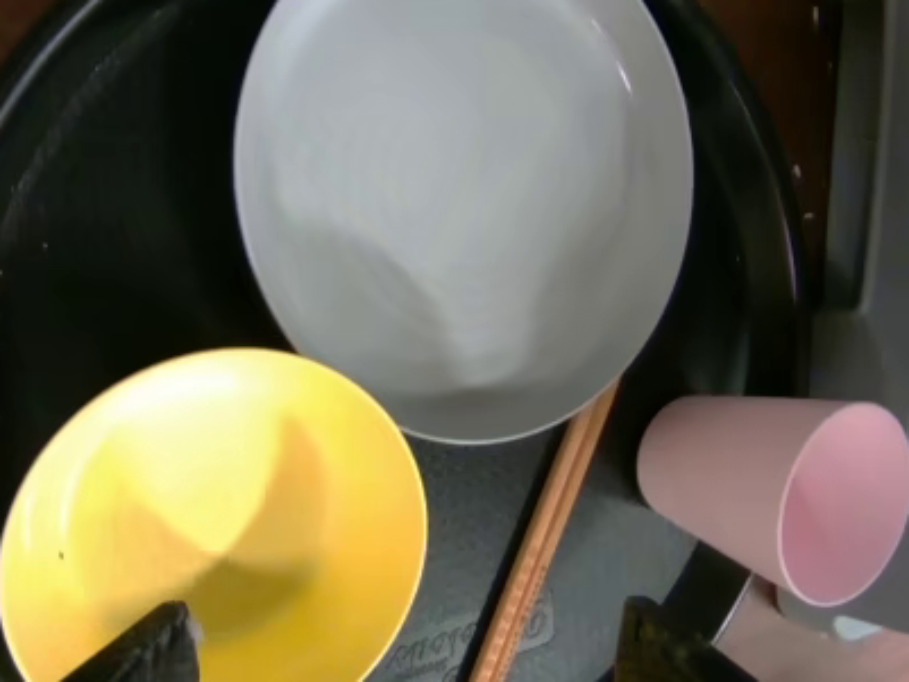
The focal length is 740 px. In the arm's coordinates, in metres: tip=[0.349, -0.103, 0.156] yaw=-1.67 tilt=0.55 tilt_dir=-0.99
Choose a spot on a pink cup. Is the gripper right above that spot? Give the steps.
Pink cup: pixel (776, 472)
Spot straight below the gripper: (190, 430)
Gap right in the image ≈ 0.188 m
Gap up in the image ≈ -0.017 m
Image right, in the arm's axes = (cos(yaw), sin(yaw)) = (cos(-1.67), sin(-1.67)) = (-0.099, -0.995)
Image up, in the arm's axes = (-sin(yaw), cos(yaw)) = (0.995, -0.099)
Move = gap right × image right + gap up × image up = 0.188 × (-0.099, -0.995) + (-0.017) × (0.995, -0.099) = (-0.036, -0.185) m
Target = tip + move = (0.349, -0.103) + (-0.036, -0.185) = (0.313, -0.288) m
Distance to move = √((-0.036)² + (-0.185)²) = 0.188 m
Lined up (within 0.02 m)? 0.188 ≥ 0.02, so no
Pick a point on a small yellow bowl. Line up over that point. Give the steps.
Small yellow bowl: pixel (221, 492)
Spot straight below the gripper: (190, 430)
Gap right in the image ≈ 0.010 m
Gap up in the image ≈ -0.022 m
Image right, in the arm's axes = (cos(yaw), sin(yaw)) = (cos(-1.67), sin(-1.67)) = (-0.099, -0.995)
Image up, in the arm's axes = (-sin(yaw), cos(yaw)) = (0.995, -0.099)
Move = gap right × image right + gap up × image up = 0.010 × (-0.099, -0.995) + (-0.022) × (0.995, -0.099) = (-0.023, -0.008) m
Target = tip + move = (0.349, -0.103) + (-0.023, -0.008) = (0.326, -0.111) m
Distance to move = √((-0.023)² + (-0.008)²) = 0.024 m
Lined up before moving (within 0.02 m)? 0.024 ≥ 0.02, so no
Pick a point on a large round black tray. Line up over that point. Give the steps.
Large round black tray: pixel (80, 279)
Spot straight below the gripper: (190, 430)
Gap right in the image ≈ -0.031 m
Gap up in the image ≈ 0.048 m
Image right, in the arm's axes = (cos(yaw), sin(yaw)) = (cos(-1.67), sin(-1.67)) = (-0.099, -0.995)
Image up, in the arm's axes = (-sin(yaw), cos(yaw)) = (0.995, -0.099)
Move = gap right × image right + gap up × image up = -0.031 × (-0.099, -0.995) + 0.048 × (0.995, -0.099) = (0.051, 0.026) m
Target = tip + move = (0.349, -0.103) + (0.051, 0.026) = (0.400, -0.077) m
Distance to move = √(0.051² + 0.026²) = 0.057 m
Lined up before moving (within 0.02 m)? 0.057 ≥ 0.02, so no
